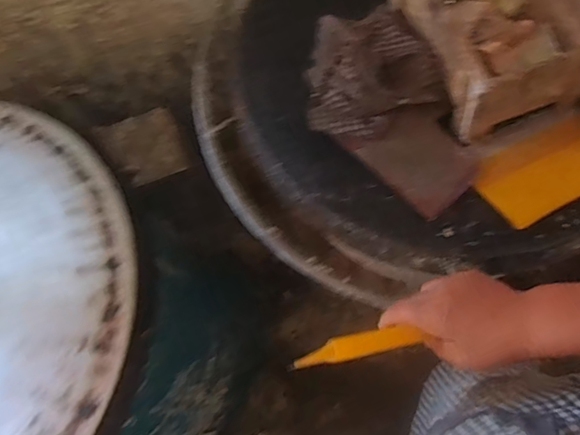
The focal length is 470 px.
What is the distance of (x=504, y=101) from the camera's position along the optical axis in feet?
1.565

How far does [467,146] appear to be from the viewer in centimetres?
55.7

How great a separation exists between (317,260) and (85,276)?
0.285 m

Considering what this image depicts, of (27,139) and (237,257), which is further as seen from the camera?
(237,257)

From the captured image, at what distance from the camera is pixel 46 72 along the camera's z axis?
3.441 ft

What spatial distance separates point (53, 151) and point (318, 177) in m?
0.376

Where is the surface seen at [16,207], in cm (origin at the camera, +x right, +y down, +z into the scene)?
(-34.6, -1.9, 69.8)

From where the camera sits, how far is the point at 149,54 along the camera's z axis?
3.557 feet

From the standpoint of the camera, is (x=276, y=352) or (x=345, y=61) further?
(x=276, y=352)

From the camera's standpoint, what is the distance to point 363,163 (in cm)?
57.6

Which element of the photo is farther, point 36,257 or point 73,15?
point 73,15

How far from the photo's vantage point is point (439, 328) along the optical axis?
0.383 meters

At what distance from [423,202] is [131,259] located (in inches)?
14.89

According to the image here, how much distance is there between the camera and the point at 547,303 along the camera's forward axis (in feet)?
1.105

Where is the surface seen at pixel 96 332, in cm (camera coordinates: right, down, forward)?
(-21.7, 13.1, 62.3)

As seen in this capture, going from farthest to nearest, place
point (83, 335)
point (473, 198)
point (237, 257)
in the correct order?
point (237, 257) → point (83, 335) → point (473, 198)

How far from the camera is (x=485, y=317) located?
1.186ft

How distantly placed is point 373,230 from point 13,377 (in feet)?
1.456

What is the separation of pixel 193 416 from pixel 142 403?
240mm

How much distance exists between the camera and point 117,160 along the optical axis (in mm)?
1156

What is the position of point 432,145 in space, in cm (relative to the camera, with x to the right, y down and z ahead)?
(18.3, -9.2, 56.3)

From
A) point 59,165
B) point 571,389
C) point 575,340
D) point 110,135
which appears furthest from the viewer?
point 110,135

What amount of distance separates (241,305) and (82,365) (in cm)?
65.0
